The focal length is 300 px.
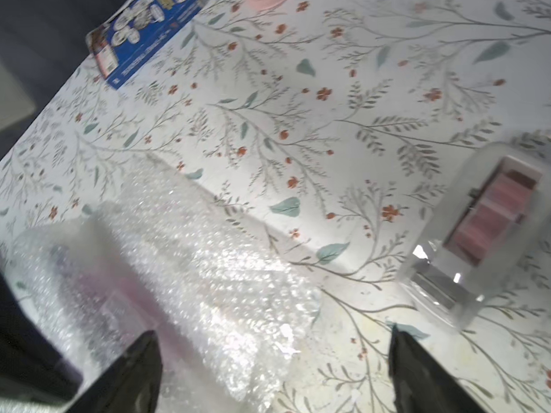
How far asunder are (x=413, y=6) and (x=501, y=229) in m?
0.252

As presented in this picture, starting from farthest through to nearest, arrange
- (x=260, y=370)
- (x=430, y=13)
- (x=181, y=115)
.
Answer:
1. (x=181, y=115)
2. (x=430, y=13)
3. (x=260, y=370)

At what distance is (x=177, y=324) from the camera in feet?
1.028

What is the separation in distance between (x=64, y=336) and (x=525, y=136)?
0.422 meters

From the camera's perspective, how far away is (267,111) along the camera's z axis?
35.0 centimetres

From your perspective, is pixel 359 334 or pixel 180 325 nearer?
pixel 359 334

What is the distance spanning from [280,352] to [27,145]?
60.1cm

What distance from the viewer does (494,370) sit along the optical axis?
0.205 m

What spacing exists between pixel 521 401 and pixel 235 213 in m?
0.257

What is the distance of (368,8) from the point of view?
33.4cm

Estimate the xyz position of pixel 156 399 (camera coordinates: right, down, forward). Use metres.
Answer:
(-0.038, 0.056, 0.101)

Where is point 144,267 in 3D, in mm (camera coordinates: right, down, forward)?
(-149, 63, 352)

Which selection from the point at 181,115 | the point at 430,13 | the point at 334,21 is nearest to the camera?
the point at 430,13

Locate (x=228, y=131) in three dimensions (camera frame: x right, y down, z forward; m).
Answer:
(-0.059, -0.088, 0.366)

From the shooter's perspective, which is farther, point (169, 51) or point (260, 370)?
point (169, 51)

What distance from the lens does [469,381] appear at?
8.20 inches

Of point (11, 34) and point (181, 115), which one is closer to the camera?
point (181, 115)

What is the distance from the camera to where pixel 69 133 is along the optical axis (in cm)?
51.6

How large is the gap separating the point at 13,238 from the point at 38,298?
25.7 cm

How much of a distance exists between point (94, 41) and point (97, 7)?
13.8 cm

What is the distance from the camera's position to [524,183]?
186 millimetres

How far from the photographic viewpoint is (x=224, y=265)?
31.1cm

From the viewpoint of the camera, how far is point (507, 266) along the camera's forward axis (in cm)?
18.4
